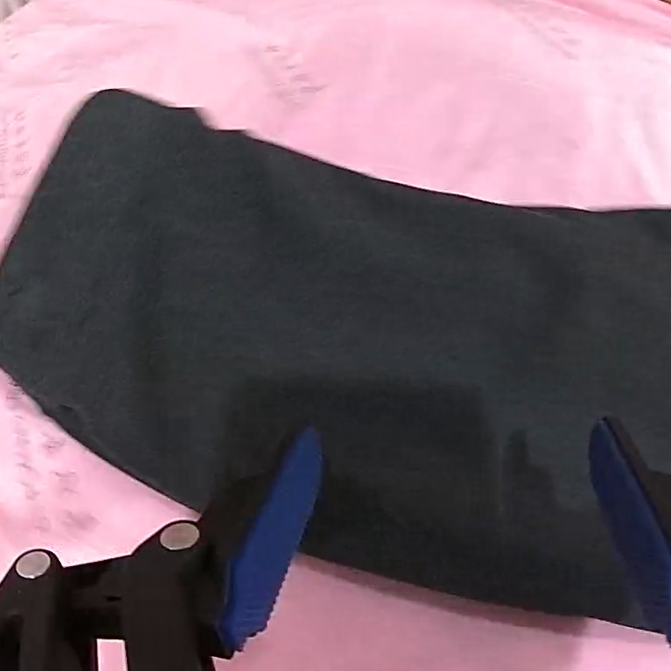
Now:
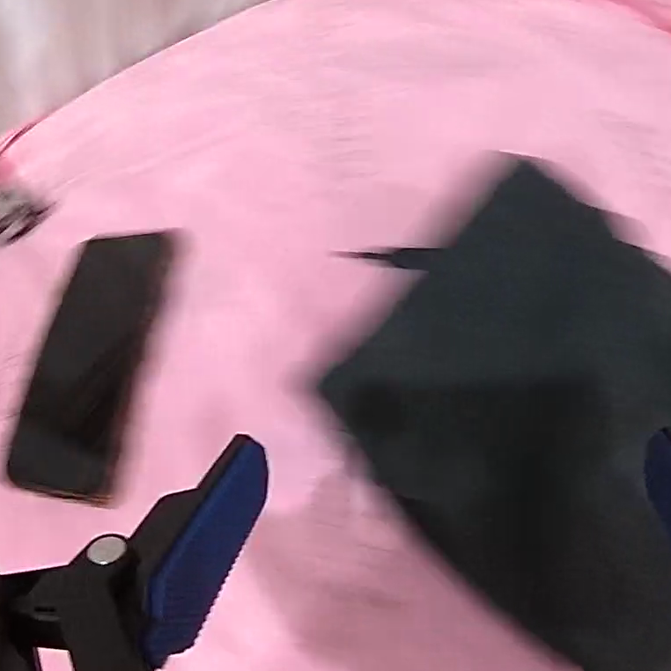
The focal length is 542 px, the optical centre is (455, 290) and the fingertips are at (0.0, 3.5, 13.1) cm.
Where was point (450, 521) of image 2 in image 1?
[102, 421]
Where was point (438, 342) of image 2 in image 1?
[44, 258]
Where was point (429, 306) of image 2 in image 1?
[33, 230]
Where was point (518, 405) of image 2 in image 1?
[130, 294]
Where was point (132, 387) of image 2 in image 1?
out of view
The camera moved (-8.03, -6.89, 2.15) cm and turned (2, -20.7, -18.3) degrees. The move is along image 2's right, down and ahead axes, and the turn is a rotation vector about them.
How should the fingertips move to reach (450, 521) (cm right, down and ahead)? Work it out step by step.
Match in image 1: (102, 421)
Lens distortion: too large to triangulate
Depth by eye ≈ 20.8 cm
Right of the camera ≈ -0.2 cm
Down from the camera ≈ 9.5 cm
Offset = (right, down, depth) − fingertips = (-0.2, 9.5, 20.8) − (0.0, 3.5, 13.1) = (-0.2, 6.0, 7.7) cm
Is that point where the fingertips would close? no
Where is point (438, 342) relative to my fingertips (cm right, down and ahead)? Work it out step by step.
Match in image 1: (44, 258)
Lens distortion: too large to triangulate
Depth by eye ≈ 23.0 cm
Right of the camera = (x − centre x) × depth ÷ focal length = (438 − 455) × 23.0 ÷ 542 = -0.7 cm
Down from the camera = (y − centre y) × depth ÷ focal length = (342 − 290) × 23.0 ÷ 542 = 2.2 cm
Offset = (right, down, depth) − fingertips = (-0.7, 2.2, 23.0) − (0.0, 3.5, 13.1) = (-0.7, -1.3, 9.9) cm
Is that point where the fingertips would close? no
